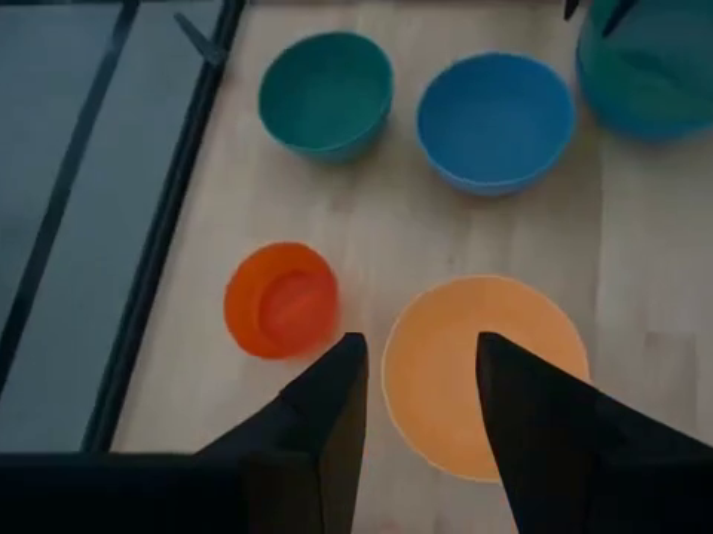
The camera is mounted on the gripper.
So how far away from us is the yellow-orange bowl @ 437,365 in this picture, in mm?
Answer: I'd say 460 millimeters.
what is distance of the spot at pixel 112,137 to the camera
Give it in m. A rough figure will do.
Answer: The camera is 1.68 meters from the spot at pixel 112,137.
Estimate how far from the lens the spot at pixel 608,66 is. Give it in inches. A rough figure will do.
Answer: It's 17 inches away.
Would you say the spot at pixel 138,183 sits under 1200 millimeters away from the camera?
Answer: no
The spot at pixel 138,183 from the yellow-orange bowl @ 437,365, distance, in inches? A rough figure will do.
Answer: It's about 56 inches.
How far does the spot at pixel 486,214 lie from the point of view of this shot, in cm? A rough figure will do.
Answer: 51 centimeters from the camera.
